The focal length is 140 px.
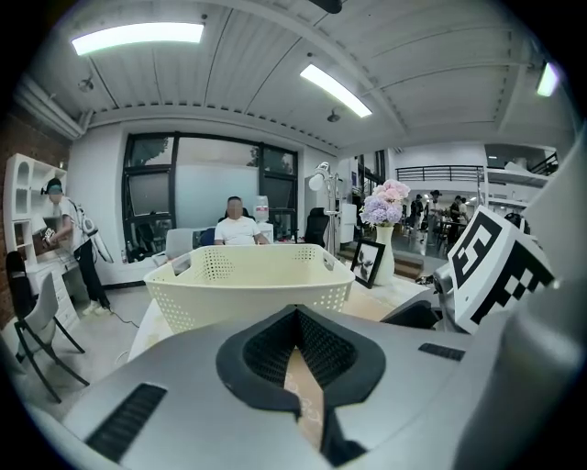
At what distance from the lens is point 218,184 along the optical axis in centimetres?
232.1

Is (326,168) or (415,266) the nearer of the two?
(326,168)

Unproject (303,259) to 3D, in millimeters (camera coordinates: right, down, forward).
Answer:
(30, 67, 425)

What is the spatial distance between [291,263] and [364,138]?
144.06 inches

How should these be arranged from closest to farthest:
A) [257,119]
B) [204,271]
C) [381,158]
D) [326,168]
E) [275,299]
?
[275,299], [204,271], [326,168], [257,119], [381,158]

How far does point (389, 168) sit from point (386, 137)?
4694mm

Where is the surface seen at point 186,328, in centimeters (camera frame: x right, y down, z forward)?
(-18.7, 15.9, 18.1)

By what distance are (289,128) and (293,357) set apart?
339.3 cm

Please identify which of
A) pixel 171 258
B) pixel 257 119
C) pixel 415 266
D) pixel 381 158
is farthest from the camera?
pixel 381 158

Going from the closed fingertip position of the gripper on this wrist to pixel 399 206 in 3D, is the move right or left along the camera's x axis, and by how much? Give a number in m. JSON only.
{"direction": "right", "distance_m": 0.318}

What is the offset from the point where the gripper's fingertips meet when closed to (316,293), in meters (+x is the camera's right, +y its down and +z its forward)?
(0.025, 0.024, 0.073)

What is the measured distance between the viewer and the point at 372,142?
8.547 ft

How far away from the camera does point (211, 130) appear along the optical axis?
6.266 ft

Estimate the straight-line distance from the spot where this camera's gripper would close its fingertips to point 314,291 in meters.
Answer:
0.08

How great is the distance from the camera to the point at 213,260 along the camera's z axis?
393 mm

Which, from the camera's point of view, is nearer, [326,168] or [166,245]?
[326,168]

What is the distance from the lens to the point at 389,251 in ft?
1.36

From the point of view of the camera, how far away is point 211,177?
7.301 ft

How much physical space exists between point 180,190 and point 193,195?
0.822ft

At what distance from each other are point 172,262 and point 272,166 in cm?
308.8

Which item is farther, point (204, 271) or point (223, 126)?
point (223, 126)

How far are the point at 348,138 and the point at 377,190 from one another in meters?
3.30

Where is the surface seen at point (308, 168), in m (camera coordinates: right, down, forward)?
(0.355, -1.613, 3.020)

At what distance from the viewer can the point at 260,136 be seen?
2322 millimetres

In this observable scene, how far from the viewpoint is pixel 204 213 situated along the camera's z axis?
2.27 meters

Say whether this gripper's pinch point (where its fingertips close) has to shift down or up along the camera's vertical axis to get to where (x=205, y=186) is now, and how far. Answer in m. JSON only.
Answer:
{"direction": "up", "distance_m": 0.980}

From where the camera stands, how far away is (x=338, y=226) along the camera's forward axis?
10.751 ft
